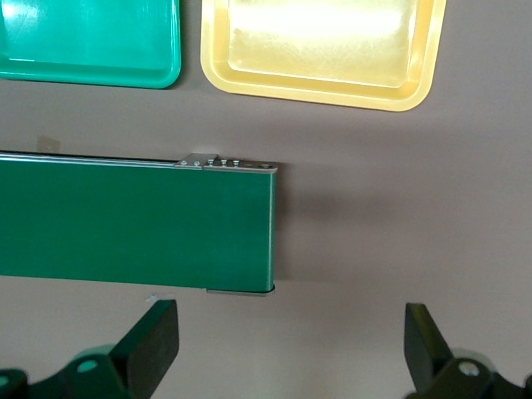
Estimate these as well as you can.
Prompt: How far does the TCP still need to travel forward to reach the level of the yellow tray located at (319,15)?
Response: The yellow tray located at (319,15) is 0.312 meters ahead.

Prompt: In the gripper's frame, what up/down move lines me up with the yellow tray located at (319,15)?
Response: The up/down offset of the yellow tray located at (319,15) from the tool axis, in the gripper frame, is 0.207 meters up.

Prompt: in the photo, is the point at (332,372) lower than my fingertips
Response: Yes.

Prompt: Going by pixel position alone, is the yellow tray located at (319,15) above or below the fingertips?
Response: The yellow tray located at (319,15) appears above the fingertips in the frame.

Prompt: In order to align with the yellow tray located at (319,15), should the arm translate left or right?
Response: Right, I think.

